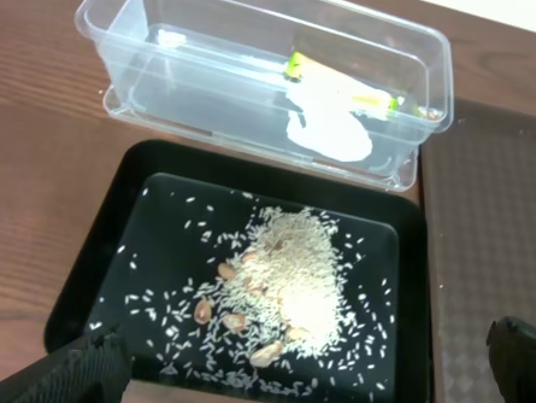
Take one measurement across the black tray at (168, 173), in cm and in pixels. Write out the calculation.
Real size: about 28.2 cm
Edges: (84, 244), (428, 325)
Size in pixels = sqrt((428 - 84)^2 + (325 - 244)^2) = 353 px
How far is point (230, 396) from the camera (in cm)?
29.4
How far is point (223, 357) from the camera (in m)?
0.304
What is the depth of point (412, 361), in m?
0.322
